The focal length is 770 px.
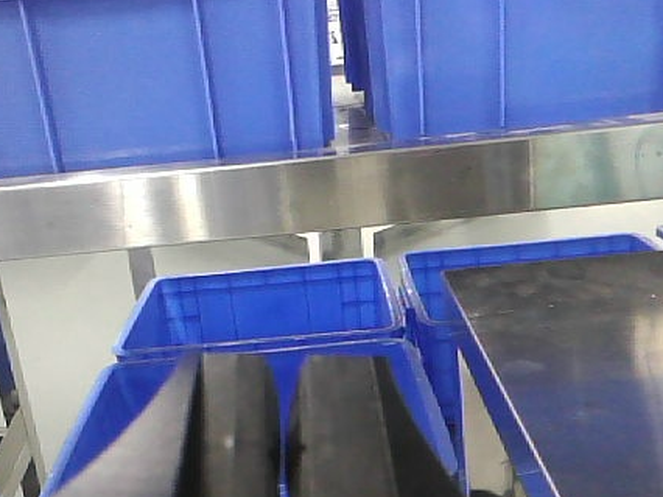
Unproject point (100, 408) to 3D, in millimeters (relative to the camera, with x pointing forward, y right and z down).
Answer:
(951, -291, 203)

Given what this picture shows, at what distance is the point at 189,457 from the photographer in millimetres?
88

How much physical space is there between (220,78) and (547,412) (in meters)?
0.357

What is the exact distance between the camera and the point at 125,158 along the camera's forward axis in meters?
0.633

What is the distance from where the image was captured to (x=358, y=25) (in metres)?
0.742

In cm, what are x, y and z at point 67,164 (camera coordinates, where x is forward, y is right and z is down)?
(63.2, -22.3, -7.1)

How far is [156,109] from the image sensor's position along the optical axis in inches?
24.46

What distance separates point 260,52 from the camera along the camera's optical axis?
610 mm

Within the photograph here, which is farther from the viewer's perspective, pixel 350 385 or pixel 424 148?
pixel 424 148

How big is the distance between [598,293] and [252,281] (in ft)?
2.931

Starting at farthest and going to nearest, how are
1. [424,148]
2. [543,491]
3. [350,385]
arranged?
[424,148], [543,491], [350,385]

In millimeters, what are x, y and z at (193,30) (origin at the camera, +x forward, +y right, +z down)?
(602, -109, -174)

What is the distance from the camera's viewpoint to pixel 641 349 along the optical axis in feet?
1.606

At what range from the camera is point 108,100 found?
617 millimetres

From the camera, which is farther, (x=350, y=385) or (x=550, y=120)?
(x=550, y=120)

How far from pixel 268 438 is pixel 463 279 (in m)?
0.524

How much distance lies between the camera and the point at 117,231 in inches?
23.62

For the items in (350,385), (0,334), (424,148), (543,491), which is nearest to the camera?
(350,385)

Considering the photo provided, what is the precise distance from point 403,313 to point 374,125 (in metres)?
0.561

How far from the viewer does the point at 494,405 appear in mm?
466

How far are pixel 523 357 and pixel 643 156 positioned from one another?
210 mm

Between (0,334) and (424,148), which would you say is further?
(0,334)

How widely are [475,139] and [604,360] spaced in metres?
0.201
